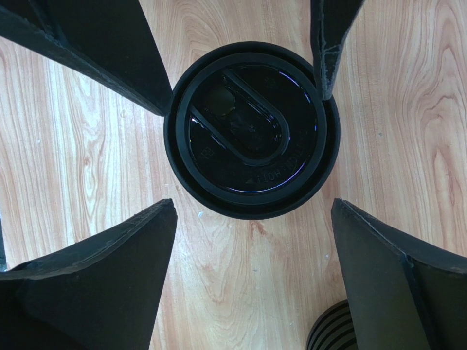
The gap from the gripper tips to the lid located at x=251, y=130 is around 0.038 metres.
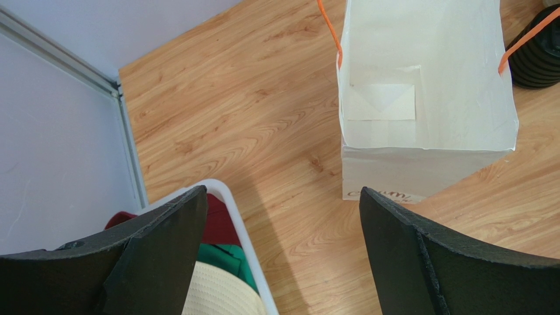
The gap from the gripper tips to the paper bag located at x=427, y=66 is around 0.367 metres.
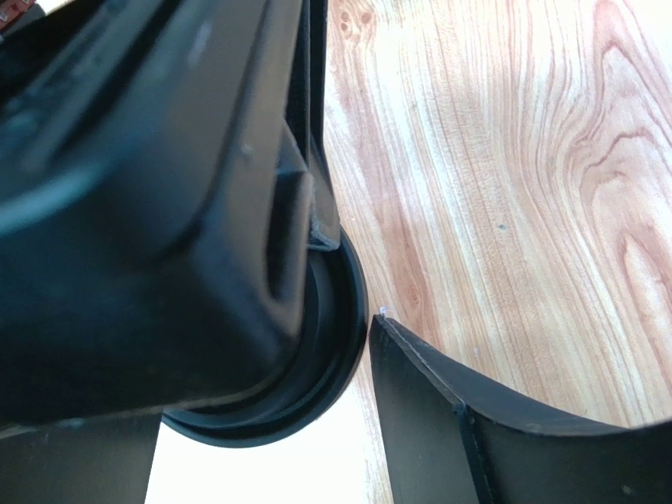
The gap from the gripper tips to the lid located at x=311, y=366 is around 0.018 metres.
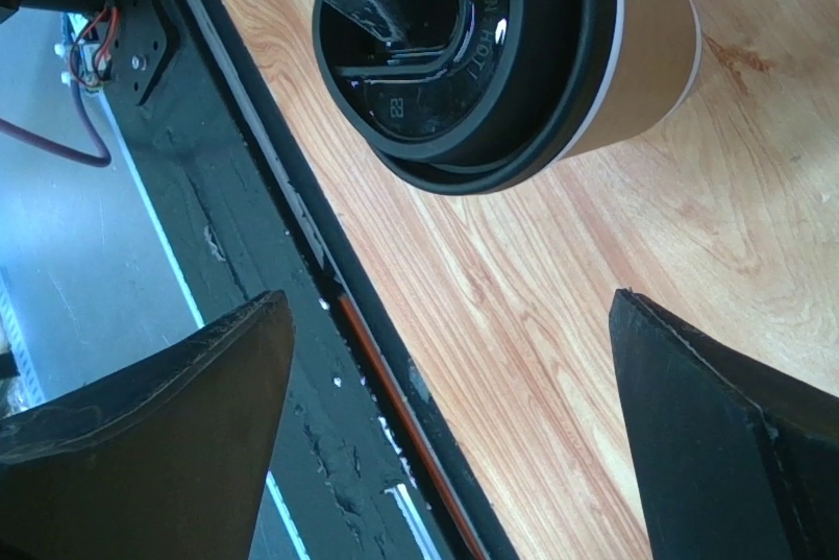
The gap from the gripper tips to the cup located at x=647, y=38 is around 0.090 metres.
